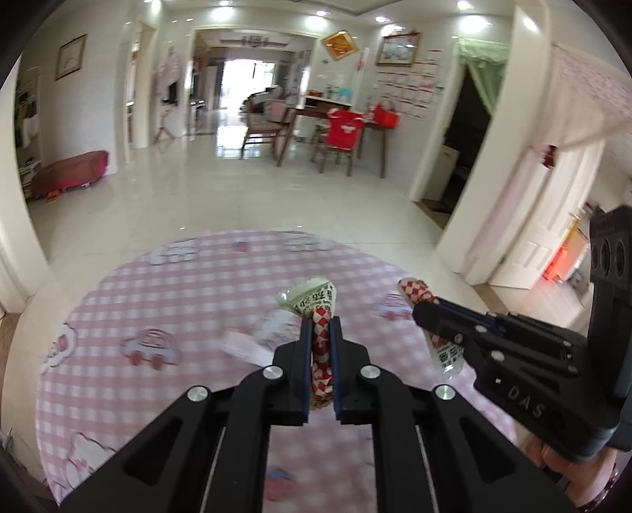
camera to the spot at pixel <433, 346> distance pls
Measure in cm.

14.4

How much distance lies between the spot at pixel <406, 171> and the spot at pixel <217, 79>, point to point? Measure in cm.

401.5

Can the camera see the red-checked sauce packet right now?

Yes.

